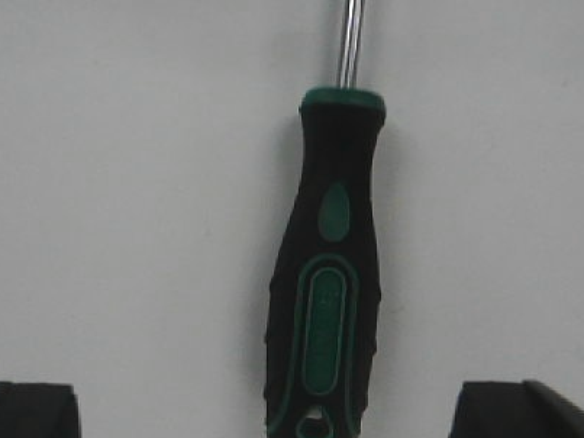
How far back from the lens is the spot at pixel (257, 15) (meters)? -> 0.252
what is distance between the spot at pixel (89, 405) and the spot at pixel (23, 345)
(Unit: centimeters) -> 2.9
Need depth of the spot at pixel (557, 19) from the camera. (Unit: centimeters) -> 24.9
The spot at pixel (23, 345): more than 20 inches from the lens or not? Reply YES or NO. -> NO
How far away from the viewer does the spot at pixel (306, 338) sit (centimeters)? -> 20.7
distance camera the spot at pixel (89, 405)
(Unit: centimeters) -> 22.3
